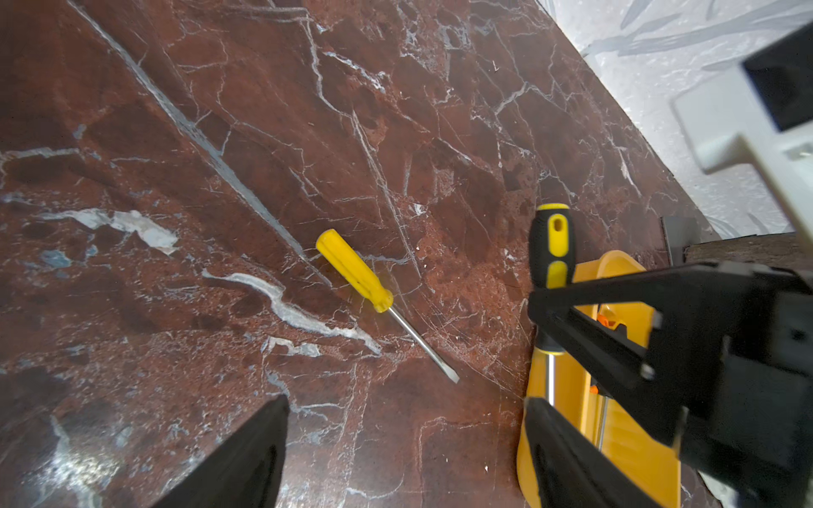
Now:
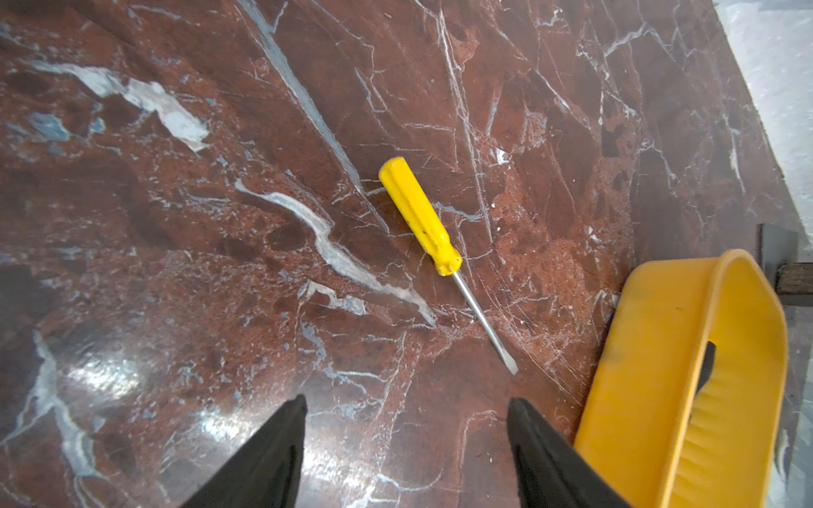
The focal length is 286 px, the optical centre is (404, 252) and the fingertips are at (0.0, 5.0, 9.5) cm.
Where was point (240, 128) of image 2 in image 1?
[202, 230]
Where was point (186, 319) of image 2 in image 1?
[171, 385]
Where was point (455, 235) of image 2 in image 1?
[388, 278]
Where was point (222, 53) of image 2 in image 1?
[184, 178]
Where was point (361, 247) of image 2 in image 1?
[310, 302]
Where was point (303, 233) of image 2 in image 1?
[260, 300]
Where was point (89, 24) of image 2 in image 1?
[81, 179]
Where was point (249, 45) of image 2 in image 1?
[204, 168]
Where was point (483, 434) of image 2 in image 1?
[436, 439]
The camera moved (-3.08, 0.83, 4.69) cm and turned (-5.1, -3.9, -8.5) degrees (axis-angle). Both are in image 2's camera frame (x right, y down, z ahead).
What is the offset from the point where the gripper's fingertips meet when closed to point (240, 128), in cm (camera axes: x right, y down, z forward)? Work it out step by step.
Same point in image 1: (202, 230)
Lens distortion: small, but non-square pixels can throw off triangulation
Estimated depth: about 13.0 cm
Right of the camera: about -7.5 cm
Down from the camera: about -5.3 cm
From the fingertips = (right, down, depth) - fingertips = (-7.5, -5.3, 13.0) - (0.0, 5.0, 9.5) = (-7.5, -10.3, 3.5) cm
Would the fingertips close on that exact spot? no
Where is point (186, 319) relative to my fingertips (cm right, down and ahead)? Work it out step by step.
Same point in image 1: (171, 385)
Lens distortion: small
With the camera's turn undone = (171, 385) rotated by (5.1, 3.9, 8.5) degrees = (194, 318)
Shift in x = 194 - 186 = 8 px, too small to triangulate
Estimated depth: about 12.2 cm
Right of the camera: about -9.3 cm
Down from the camera: about 2.7 cm
From the fingertips = (right, down, depth) - fingertips = (-9.3, 2.7, 12.2) - (0.0, 5.0, 9.5) = (-9.3, -2.3, 2.7) cm
Would the fingertips close on that exact spot? no
